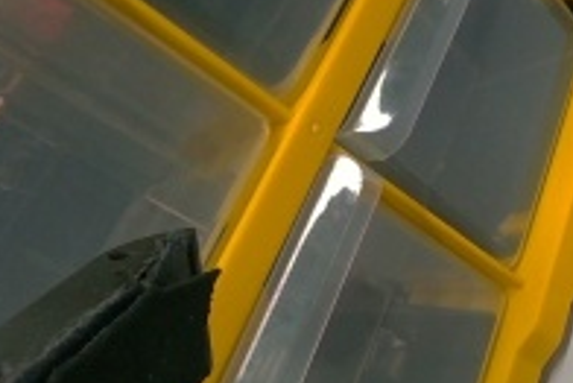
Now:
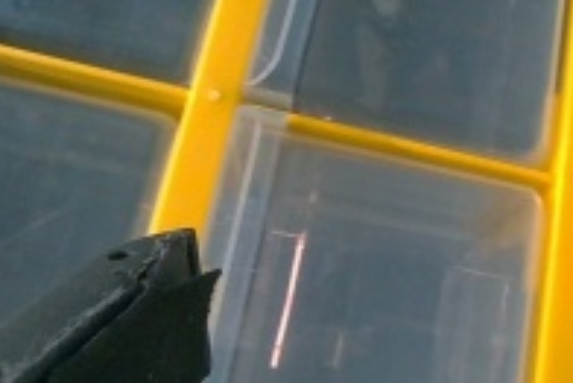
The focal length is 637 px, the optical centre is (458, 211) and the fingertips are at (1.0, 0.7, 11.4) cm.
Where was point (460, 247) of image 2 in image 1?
[162, 169]
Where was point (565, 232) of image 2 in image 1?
[282, 173]
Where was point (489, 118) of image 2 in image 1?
[254, 34]
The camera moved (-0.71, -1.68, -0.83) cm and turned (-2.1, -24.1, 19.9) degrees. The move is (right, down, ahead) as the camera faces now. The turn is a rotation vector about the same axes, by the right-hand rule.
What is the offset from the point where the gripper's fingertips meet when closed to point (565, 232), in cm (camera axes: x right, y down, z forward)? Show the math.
Match in image 1: (282, 173)
Lens distortion: small
Corrected for the turn = (282, 173) rotated by (2.1, 24.1, -19.9) degrees = (543, 166)
Disparity in y = 166 - 232 = -66 px
Pixels from centre = 166 - 211 = -45 px
Depth = (focal length × move down - pixels from centre × move ahead) / disparity = (637 × (-1.68) - (-45) × (-0.83)) / (-66) = (-1070.16 - 37.35) / (-66) = -1107.51 / (-66) = 16.8 cm
Right of the camera = (x - centre x) × depth / focal length = (565 - 458) × 16.8 / 637 = 2.8 cm
Down from the camera = (y - centre y) × depth / focal length = (232 - 211) × 16.8 / 637 = 0.6 cm
From the fingertips = (right, down, depth) - fingertips = (2.8, 0.6, 16.8) - (1.0, 0.7, 11.4) = (1.8, -0.1, 5.4) cm
Between the fingers? no
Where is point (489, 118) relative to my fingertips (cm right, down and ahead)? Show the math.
Match in image 1: (254, 34)
Lens distortion: small
Corrected for the turn = (254, 34) rotated by (2.1, 24.1, -19.9) degrees = (474, 51)
Disparity in y = 51 - 118 = -67 px
Pixels from centre = 51 - 211 = -160 px
Depth = (focal length × move down - pixels from centre × move ahead) / disparity = (637 × (-1.68) - (-160) × (-0.83)) / (-67) = (-1070.16 - 132.8) / (-67) = -1202.96 / (-67) = 18.0 cm
Right of the camera = (x - centre x) × depth / focal length = (489 - 458) × 18.0 / 637 = 0.9 cm
Down from the camera = (y - centre y) × depth / focal length = (118 - 211) × 18.0 / 637 = -2.6 cm
From the fingertips = (right, down, depth) - fingertips = (0.9, -2.6, 18.0) - (1.0, 0.7, 11.4) = (-0.1, -3.3, 6.6) cm
Between the fingers? no
